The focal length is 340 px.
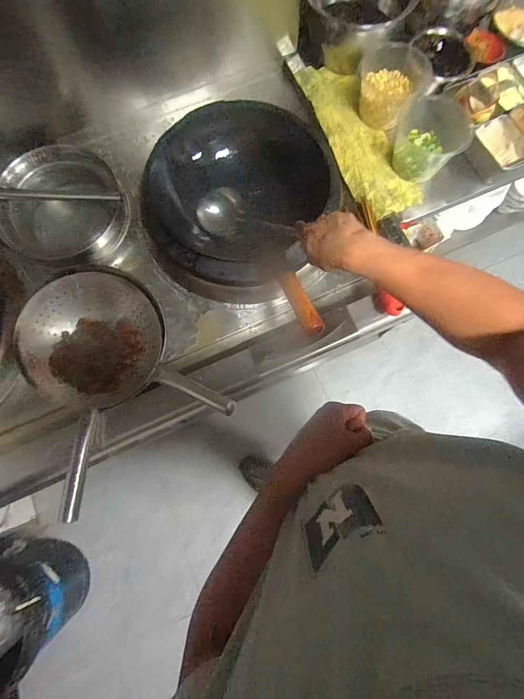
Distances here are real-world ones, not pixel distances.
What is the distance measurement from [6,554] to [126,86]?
5.376 ft

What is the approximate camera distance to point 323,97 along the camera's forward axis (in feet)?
3.05

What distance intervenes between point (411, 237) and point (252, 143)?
0.81 metres

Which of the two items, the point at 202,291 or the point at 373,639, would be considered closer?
the point at 373,639

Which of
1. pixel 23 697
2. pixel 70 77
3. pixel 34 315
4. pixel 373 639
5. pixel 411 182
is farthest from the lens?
pixel 23 697

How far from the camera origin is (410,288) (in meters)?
0.42

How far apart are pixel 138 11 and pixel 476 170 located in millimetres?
1067

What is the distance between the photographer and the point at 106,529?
1321mm

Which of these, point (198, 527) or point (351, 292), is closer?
point (351, 292)

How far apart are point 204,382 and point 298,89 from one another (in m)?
0.87

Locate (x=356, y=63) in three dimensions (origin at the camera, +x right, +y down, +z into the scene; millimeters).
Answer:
(259, -784, 937)

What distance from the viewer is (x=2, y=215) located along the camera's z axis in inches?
34.06

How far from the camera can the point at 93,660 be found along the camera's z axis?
4.249 feet

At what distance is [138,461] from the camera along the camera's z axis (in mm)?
1368

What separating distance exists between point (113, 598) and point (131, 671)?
0.969 ft

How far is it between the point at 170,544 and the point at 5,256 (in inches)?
46.51

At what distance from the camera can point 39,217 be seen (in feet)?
2.98

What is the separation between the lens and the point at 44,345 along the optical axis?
754 millimetres

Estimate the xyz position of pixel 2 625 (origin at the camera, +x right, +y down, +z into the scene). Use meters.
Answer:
(-0.830, 0.883, 1.093)

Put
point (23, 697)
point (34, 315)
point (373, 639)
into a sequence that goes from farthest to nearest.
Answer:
point (23, 697) → point (34, 315) → point (373, 639)

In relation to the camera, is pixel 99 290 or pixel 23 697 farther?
pixel 23 697

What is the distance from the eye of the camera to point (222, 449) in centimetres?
144.2

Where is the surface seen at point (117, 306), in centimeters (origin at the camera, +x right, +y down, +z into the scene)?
(-33.6, -9.9, 79.1)
